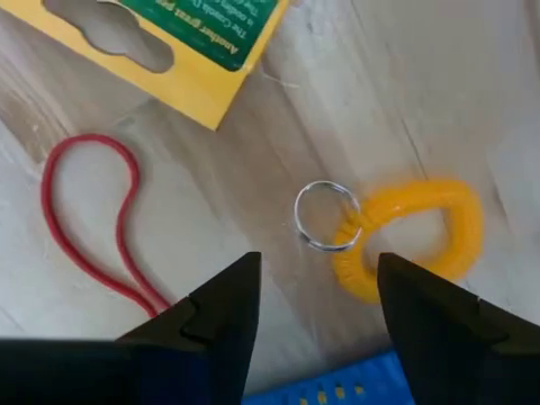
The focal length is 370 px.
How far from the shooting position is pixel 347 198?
0.416ft

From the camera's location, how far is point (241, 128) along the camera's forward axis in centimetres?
11.7

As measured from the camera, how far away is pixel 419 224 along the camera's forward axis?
0.431 feet

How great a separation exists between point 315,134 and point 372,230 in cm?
3.9

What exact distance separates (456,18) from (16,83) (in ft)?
0.438

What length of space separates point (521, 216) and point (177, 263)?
5.07 inches

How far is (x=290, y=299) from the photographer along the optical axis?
139 mm

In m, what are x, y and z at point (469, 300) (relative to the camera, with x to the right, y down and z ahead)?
(0.040, 0.020, 0.071)

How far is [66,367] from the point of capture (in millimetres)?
36

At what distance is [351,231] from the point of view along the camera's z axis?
0.128 meters

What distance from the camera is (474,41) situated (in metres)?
0.112

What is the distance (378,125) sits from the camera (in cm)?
11.9

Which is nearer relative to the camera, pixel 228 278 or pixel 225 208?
pixel 228 278

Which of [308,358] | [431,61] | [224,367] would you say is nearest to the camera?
[224,367]

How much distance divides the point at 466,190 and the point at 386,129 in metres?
0.036

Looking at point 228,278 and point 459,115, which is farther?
point 459,115

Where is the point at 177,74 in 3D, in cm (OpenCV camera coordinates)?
(-2.4, -3.4, 9.8)

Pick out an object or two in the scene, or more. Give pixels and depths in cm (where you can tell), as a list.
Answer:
- red rubber band [95, 214]
- yellow-green crayon box [151, 34]: 9.6 cm
- metal ring [325, 214]
